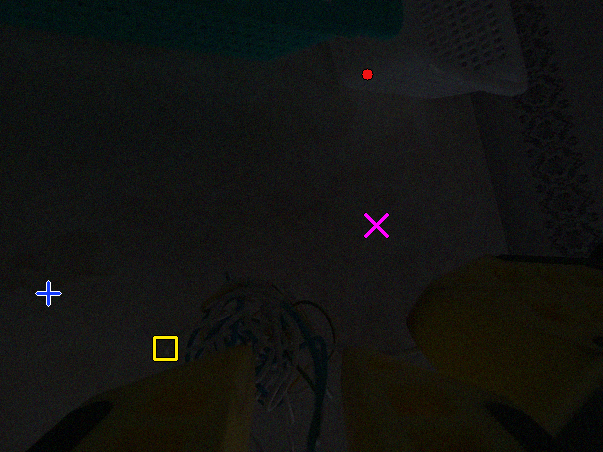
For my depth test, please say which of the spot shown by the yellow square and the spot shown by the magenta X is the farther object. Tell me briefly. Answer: The spot shown by the magenta X, by depth.
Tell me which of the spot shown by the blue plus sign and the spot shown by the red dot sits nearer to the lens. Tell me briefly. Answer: The spot shown by the blue plus sign is nearer.
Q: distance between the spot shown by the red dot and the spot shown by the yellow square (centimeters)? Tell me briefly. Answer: They're about 28 cm apart.
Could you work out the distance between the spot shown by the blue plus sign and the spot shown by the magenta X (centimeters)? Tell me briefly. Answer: Around 27 cm, point to point.
